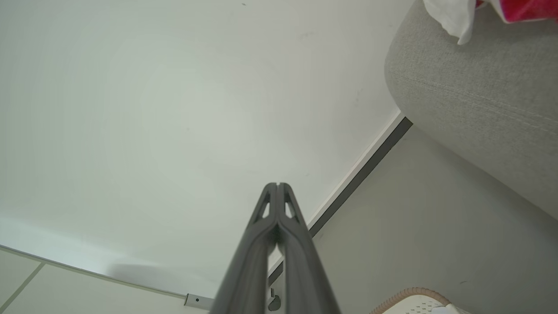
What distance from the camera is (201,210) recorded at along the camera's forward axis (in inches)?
31.50

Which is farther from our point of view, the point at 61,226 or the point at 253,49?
the point at 61,226

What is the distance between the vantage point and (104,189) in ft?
2.38

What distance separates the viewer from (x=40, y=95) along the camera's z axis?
0.57 metres

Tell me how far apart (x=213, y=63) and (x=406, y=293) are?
649mm

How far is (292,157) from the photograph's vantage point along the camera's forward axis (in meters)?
0.72

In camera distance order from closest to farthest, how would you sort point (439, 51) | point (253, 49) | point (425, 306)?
1. point (439, 51)
2. point (425, 306)
3. point (253, 49)

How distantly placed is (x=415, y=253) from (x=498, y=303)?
181mm

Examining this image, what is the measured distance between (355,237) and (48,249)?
47.80 inches

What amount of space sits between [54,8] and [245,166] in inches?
23.48

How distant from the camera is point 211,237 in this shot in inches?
34.22

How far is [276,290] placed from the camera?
0.93 meters

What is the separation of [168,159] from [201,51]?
0.34 metres

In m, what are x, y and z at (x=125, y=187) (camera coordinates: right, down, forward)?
(-0.522, 0.102, 0.730)

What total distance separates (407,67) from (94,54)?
68.8 centimetres

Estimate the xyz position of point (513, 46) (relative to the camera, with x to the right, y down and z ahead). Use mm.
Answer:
(196, -94, 177)

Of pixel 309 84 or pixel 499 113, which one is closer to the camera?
pixel 499 113

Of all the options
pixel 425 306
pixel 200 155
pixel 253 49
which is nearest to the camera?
pixel 425 306

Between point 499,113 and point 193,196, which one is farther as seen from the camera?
point 193,196

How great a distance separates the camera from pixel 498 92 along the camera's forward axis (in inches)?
7.45

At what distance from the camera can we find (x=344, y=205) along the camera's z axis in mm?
816

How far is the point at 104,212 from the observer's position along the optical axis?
771mm

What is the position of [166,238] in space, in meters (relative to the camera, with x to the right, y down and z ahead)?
(-0.459, 0.331, 0.858)
